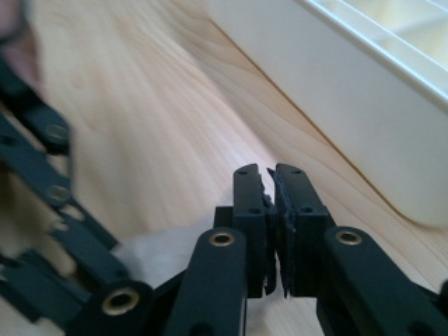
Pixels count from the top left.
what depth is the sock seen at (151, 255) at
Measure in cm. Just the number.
16
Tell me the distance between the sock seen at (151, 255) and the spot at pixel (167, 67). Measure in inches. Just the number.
6
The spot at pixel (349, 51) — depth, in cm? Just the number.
15
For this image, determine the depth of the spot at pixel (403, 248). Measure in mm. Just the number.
157
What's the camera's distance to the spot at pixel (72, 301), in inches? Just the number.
4
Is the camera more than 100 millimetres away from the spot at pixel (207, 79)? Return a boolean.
true
